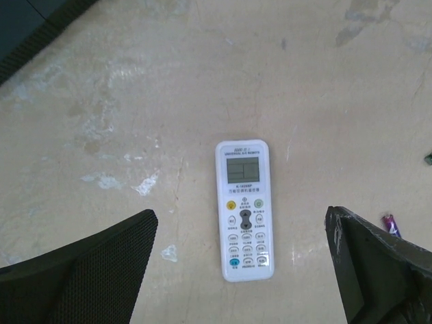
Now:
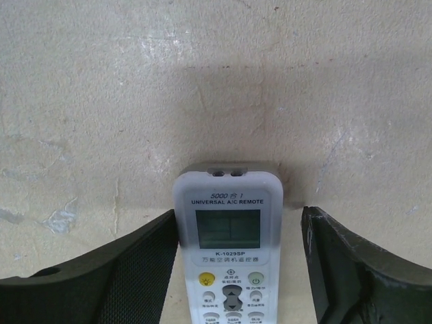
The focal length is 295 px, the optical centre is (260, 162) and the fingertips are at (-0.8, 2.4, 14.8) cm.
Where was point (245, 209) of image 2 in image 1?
[251, 157]
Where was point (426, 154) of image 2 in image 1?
[338, 136]
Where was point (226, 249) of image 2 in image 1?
[241, 183]
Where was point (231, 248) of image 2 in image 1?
[244, 182]
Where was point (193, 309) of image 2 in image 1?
[222, 232]
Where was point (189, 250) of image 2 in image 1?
[222, 185]
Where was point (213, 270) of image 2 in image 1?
[235, 198]
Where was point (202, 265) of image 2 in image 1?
[228, 195]
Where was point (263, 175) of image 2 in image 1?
[258, 140]
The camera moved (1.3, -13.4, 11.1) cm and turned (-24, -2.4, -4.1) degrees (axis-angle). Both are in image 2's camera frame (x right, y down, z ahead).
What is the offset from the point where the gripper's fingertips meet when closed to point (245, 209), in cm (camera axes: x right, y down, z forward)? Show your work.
Match in image 1: (251, 157)
Lens distortion: small
With the camera's turn undone = (251, 157) rotated by (24, 2.4, 4.1) degrees = (268, 24)
Shift in y = 24 - 209 = -185 px
Pixels from centre = 24 - 162 = -138 px
Depth = (focal length · move down - pixels from centre · move ahead) / shift = (295 · (-13.4) - (-138) · 11.1) / (-185) = (-3953 - (-1531.8)) / (-185) = -2421.2 / (-185) = 13.1 cm
Right of the camera = (x - centre x) · depth / focal length = (245 - 260) · 13.1 / 295 = -0.7 cm
Down from the camera = (y - centre y) · depth / focal length = (209 - 162) · 13.1 / 295 = 2.1 cm
From the fingertips = (right, down, depth) - fingertips = (-0.7, 2.1, 13.1) - (-0.8, 2.4, 14.8) = (0.1, -0.3, -1.7) cm
Between the fingers? maybe
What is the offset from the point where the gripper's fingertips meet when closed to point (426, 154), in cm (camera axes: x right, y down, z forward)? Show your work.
Match in image 1: (338, 136)
Lens distortion: small
With the camera's turn undone = (338, 136) rotated by (24, 2.4, 4.1) degrees = (370, 5)
Shift in y = 5 - 154 = -149 px
Pixels from centre = 5 - 162 = -157 px
Depth = (focal length · move down - pixels from centre · move ahead) / shift = (295 · (-13.4) - (-157) · 11.1) / (-149) = (-3953 - (-1742.7)) / (-149) = -2210.3 / (-149) = 14.8 cm
Right of the camera = (x - centre x) · depth / focal length = (426 - 260) · 14.8 / 295 = 8.3 cm
Down from the camera = (y - centre y) · depth / focal length = (154 - 162) · 14.8 / 295 = -0.4 cm
From the fingertips = (right, down, depth) - fingertips = (8.3, -0.4, 14.8) - (-0.8, 2.4, 14.8) = (9.1, -2.8, 0.0) cm
Between the fingers? no
